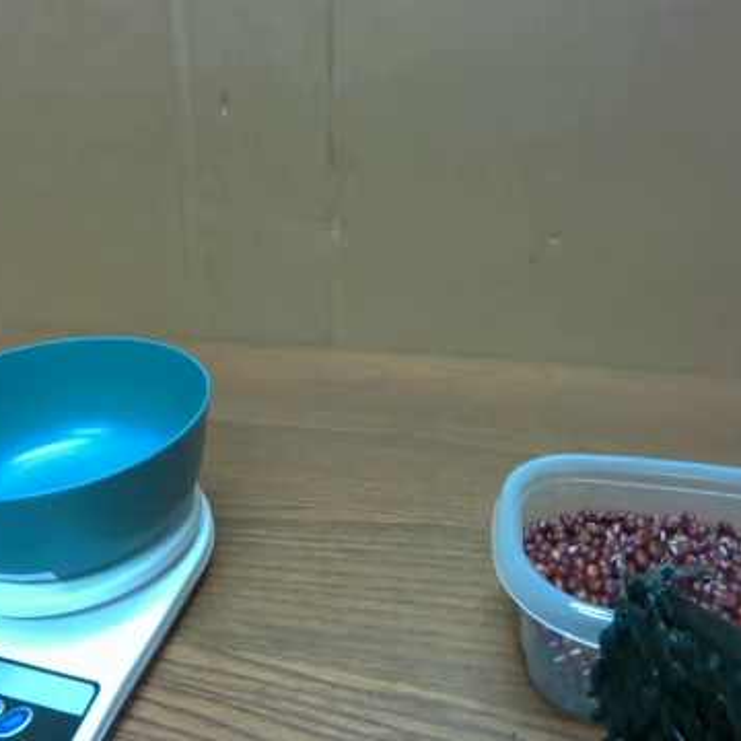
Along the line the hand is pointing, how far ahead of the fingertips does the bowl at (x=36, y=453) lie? 10.8 in.
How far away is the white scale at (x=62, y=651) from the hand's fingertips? 9.7 in.
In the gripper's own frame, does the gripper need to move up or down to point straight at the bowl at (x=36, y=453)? Down.
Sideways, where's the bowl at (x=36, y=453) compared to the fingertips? Left: 6.2 in.
